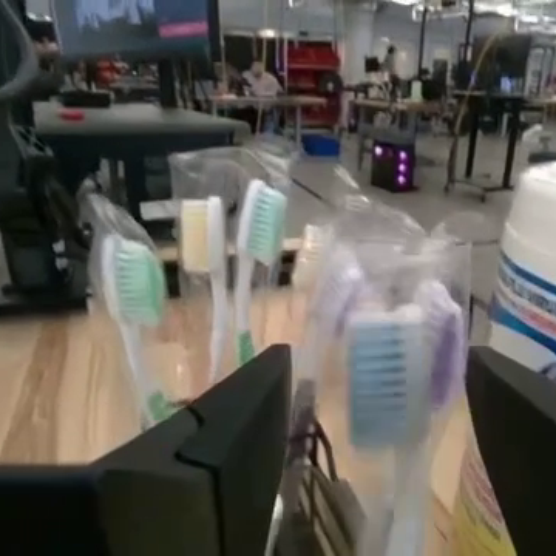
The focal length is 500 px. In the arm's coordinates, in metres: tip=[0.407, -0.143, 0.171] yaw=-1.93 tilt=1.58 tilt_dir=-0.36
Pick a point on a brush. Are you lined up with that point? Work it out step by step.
Brush: at (135, 288)
Going straight down, the gripper lands at: (377, 405)
Gap right in the picture ≈ -0.074 m
Gap up in the picture ≈ 0.054 m
Picture right, in the arm's axes = (cos(yaw), sin(yaw)) = (cos(-1.93), sin(-1.93)) = (-0.352, -0.936)
Picture up, in the arm's axes = (-sin(yaw), cos(yaw)) = (0.936, -0.352)
Move = gap right × picture right + gap up × picture up = -0.074 × (-0.352, -0.936) + 0.054 × (0.936, -0.352) = (0.077, 0.050) m
Target = tip + move = (0.407, -0.143) + (0.077, 0.050) = (0.484, -0.093) m
Length of the move = √(0.077² + 0.050²) = 0.092 m
Lined up (within 0.02 m)? 0.092 ≥ 0.02, so no
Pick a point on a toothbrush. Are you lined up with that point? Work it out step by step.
Toothbrush: at (264, 203)
Going straight down, the gripper lands at: (377, 405)
Gap right in the picture ≈ -0.037 m
Gap up in the picture ≈ 0.095 m
Picture right, in the arm's axes = (cos(yaw), sin(yaw)) = (cos(-1.93), sin(-1.93)) = (-0.352, -0.936)
Picture up, in the arm's axes = (-sin(yaw), cos(yaw)) = (0.936, -0.352)
Move = gap right × picture right + gap up × picture up = -0.037 × (-0.352, -0.936) + 0.095 × (0.936, -0.352) = (0.102, 0.001) m
Target = tip + move = (0.407, -0.143) + (0.102, 0.001) = (0.509, -0.142) m
Length of the move = √(0.102² + 0.001²) = 0.102 m
Lined up (within 0.02 m)? 0.102 ≥ 0.02, so no
